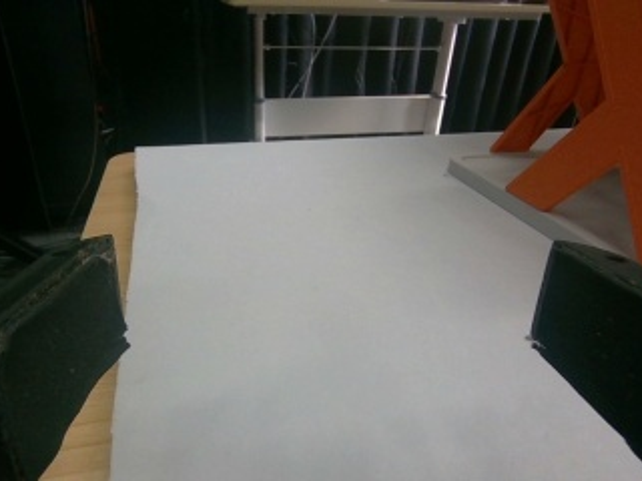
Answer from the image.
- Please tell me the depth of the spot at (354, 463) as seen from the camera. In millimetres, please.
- About 142 mm from the camera.
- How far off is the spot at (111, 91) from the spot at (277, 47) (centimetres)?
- Around 60.5 cm.
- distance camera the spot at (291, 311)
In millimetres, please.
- Maybe 208 mm.
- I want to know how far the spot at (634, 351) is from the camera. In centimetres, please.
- Close to 7.6 cm.
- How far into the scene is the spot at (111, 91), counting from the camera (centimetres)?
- I'd say 147.5 cm.
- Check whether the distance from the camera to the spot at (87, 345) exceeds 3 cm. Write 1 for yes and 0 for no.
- 1
